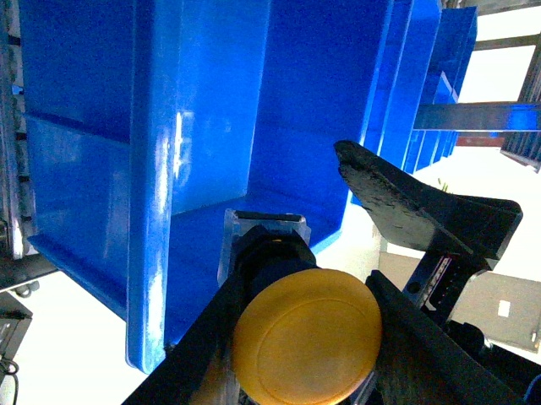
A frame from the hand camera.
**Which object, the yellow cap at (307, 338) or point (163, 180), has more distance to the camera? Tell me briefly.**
Point (163, 180) lies farther out.

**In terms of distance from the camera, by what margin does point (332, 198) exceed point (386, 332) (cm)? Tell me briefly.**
Looks like 38.4 cm.

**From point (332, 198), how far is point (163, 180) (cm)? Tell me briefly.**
The distance is about 33.6 cm.

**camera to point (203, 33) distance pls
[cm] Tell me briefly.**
38.8 cm from the camera.

